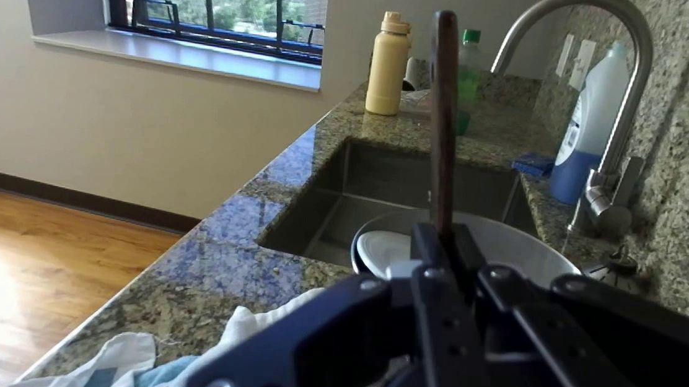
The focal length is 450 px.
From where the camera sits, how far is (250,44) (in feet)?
8.234

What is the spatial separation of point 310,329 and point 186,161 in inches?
86.09

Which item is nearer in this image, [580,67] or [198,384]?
[198,384]

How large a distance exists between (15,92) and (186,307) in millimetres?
2326

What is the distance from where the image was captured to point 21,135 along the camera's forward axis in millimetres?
2325

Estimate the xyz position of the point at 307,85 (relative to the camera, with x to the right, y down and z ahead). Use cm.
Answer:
(-15.4, -44.7, 190.1)

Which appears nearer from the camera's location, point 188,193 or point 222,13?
point 188,193

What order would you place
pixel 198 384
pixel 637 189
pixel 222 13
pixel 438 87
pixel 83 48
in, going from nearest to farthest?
1. pixel 198 384
2. pixel 438 87
3. pixel 637 189
4. pixel 83 48
5. pixel 222 13

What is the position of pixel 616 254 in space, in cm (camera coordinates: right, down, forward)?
(39.4, 8.8, 64.9)

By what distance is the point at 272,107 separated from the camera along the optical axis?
6.372 feet

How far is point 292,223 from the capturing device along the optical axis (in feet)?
2.460

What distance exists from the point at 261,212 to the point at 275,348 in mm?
600

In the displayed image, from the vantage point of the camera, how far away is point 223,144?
81.57 inches

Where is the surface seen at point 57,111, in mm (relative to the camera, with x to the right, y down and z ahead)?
(-1366, -392, 2212)

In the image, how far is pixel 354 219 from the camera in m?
1.088

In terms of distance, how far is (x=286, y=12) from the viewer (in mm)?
2497

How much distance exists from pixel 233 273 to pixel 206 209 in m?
1.796

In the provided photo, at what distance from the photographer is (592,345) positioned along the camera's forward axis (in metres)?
0.089

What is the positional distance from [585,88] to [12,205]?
8.736ft

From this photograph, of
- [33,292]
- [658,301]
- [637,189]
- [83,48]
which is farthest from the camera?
[83,48]

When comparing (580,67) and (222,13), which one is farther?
(222,13)

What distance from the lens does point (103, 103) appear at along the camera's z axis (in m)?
2.135

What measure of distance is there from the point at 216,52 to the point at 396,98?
135.6 cm
